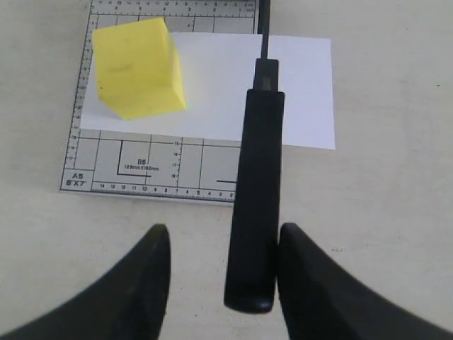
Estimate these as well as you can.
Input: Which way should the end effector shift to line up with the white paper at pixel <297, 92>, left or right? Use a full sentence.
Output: The lateral correction needed for the white paper at pixel <297, 92> is to the right.
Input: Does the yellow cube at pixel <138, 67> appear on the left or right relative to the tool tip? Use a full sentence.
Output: The yellow cube at pixel <138, 67> is positioned to the gripper's left.
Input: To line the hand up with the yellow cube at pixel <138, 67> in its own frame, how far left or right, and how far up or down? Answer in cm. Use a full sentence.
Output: The alignment correction needed for the yellow cube at pixel <138, 67> in the gripper's frame is 6.7 centimetres to the left and 3.9 centimetres up.
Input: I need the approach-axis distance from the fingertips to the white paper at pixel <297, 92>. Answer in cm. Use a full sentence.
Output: Along where the gripper points, the separation between its tips and the white paper at pixel <297, 92> is 23.6 centimetres.
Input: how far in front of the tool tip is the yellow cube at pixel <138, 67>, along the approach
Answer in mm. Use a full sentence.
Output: To be level with the yellow cube at pixel <138, 67>, the gripper must still advance 187 millimetres.
